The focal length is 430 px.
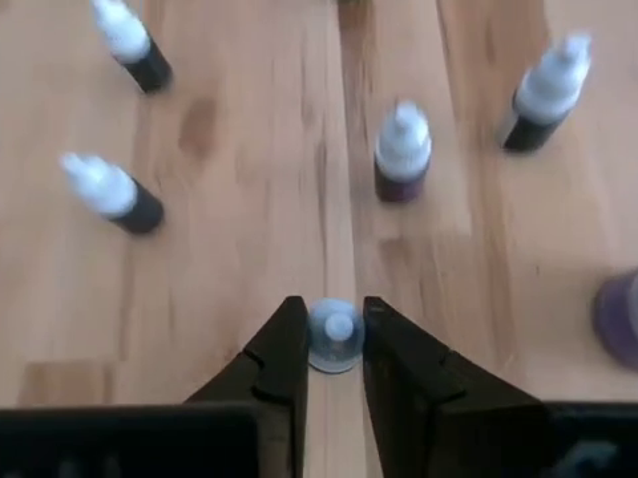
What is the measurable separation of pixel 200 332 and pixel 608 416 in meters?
0.141

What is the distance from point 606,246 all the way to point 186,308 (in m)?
0.153

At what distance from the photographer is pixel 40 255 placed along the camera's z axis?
0.175 meters

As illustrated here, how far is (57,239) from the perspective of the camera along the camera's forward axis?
177 millimetres

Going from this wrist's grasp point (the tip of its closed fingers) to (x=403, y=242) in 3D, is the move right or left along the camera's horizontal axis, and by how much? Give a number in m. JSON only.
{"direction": "right", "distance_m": 0.028}

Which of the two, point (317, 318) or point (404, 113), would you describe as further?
point (404, 113)

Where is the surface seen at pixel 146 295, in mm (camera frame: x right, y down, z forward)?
(-68, 22, 165)

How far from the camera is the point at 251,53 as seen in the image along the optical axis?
19.8cm

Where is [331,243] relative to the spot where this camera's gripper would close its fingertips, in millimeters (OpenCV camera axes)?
(1, -17, 55)

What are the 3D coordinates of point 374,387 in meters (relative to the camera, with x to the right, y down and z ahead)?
(0.011, 0.029, 0.085)

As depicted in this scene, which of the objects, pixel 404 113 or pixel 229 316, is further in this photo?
pixel 229 316

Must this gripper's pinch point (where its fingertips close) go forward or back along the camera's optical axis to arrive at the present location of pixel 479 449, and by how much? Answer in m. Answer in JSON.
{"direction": "back", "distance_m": 0.061}

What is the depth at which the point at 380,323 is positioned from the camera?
0.088 meters

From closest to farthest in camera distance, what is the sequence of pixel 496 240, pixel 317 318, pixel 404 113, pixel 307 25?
pixel 317 318, pixel 404 113, pixel 496 240, pixel 307 25

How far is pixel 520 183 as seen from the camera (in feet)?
0.543

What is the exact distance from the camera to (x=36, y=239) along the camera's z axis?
0.178m

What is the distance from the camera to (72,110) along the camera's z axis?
0.199 meters

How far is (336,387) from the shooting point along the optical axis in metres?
0.148

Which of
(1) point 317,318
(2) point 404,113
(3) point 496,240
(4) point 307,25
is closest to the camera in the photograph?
(1) point 317,318

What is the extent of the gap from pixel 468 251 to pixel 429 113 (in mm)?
60

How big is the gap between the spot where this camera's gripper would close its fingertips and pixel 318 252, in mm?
56

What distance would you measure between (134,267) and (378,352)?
0.403 ft

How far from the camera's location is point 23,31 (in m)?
0.220

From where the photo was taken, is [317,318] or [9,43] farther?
[9,43]

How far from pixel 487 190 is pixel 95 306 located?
15.9 centimetres

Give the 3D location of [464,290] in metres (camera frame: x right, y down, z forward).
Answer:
(0.051, 0.018, 0.155)
